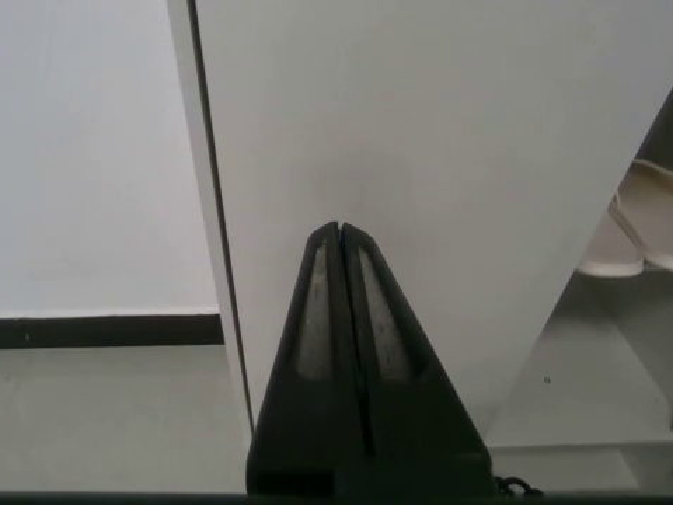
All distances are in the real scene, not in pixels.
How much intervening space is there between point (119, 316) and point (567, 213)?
0.656 metres

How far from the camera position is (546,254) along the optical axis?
316 mm

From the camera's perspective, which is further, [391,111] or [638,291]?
[638,291]

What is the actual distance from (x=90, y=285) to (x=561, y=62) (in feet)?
2.210

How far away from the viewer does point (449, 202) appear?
27.7cm

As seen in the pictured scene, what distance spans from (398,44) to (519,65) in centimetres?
6.1

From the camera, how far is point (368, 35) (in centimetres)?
20.8

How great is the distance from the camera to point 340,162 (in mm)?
248

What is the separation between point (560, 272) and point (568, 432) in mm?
311

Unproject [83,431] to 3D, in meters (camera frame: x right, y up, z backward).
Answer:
(-0.373, -0.263, -0.645)

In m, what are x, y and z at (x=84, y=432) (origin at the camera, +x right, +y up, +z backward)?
(-0.371, -0.265, -0.645)

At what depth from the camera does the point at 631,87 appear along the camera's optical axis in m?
0.245

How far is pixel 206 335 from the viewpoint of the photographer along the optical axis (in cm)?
74.8

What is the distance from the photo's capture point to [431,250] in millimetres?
300

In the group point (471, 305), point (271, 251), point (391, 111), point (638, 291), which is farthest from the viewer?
point (638, 291)

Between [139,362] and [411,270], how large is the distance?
59.2 cm

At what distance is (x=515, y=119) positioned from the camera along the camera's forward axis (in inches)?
9.72

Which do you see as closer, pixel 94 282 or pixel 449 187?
pixel 449 187

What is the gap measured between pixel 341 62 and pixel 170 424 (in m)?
0.617

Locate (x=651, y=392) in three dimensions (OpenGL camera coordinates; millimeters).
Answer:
(386, -172, -591)

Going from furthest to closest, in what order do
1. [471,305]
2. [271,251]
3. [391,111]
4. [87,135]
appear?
[87,135]
[471,305]
[271,251]
[391,111]

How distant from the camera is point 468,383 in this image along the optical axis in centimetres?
41.3

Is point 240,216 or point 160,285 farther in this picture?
point 160,285
